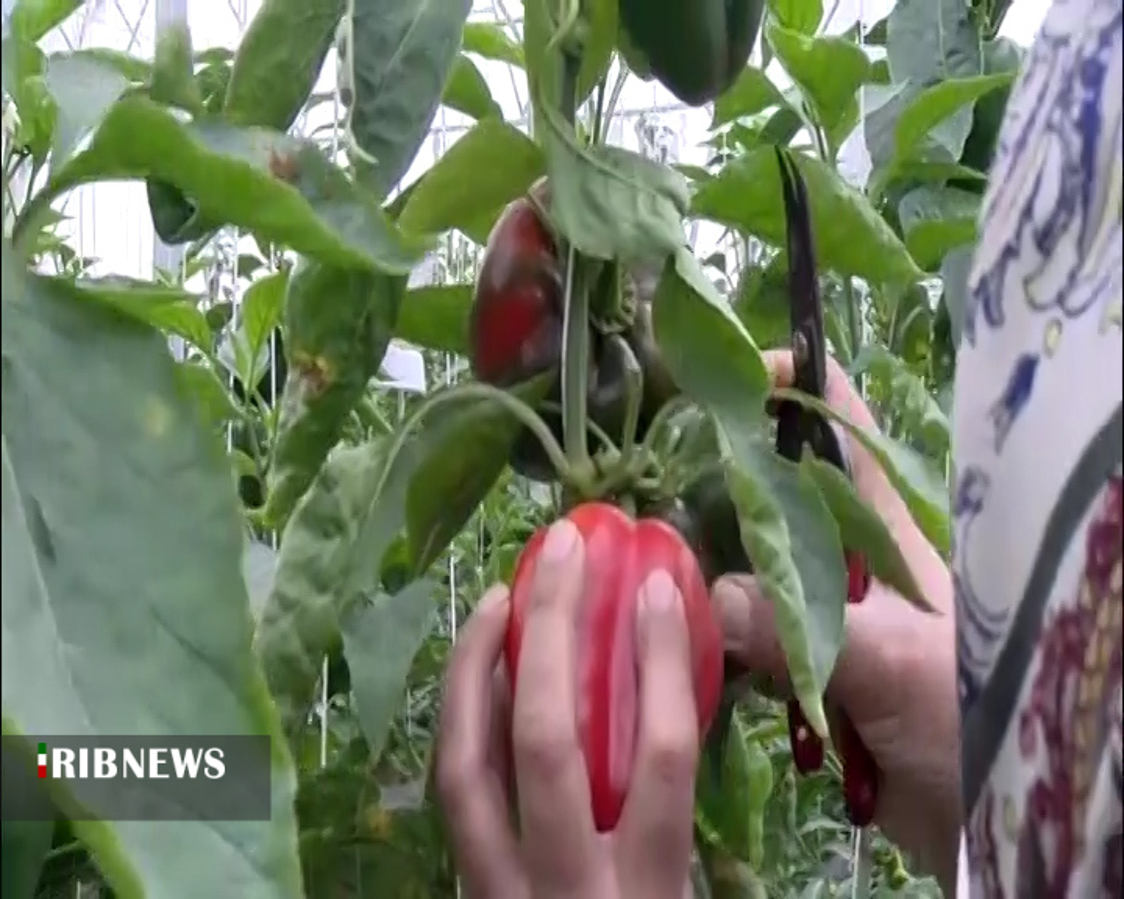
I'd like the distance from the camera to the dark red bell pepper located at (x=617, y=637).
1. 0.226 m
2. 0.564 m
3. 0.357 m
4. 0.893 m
2

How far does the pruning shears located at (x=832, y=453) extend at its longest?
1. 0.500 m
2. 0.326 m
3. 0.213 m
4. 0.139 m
3

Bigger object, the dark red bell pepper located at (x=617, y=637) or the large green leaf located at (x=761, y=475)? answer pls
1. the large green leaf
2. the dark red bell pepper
1

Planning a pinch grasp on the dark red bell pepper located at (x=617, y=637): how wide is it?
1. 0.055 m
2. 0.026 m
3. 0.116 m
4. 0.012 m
1

